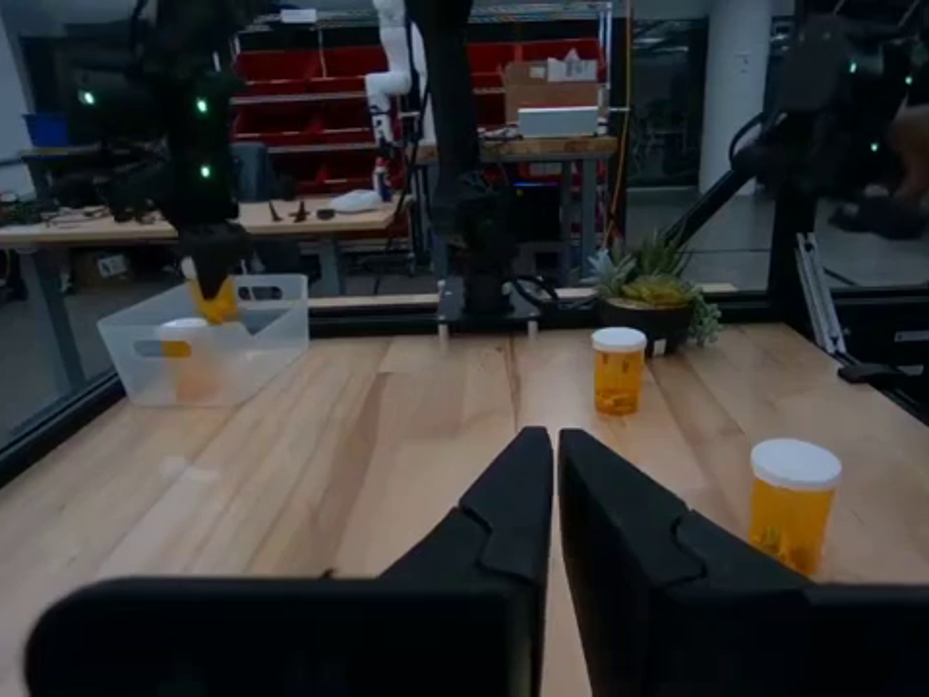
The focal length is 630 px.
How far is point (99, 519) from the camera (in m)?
0.423
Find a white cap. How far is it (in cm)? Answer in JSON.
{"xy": [796, 465], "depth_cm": 33.7}
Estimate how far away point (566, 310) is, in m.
0.756
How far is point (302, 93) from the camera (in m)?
3.451
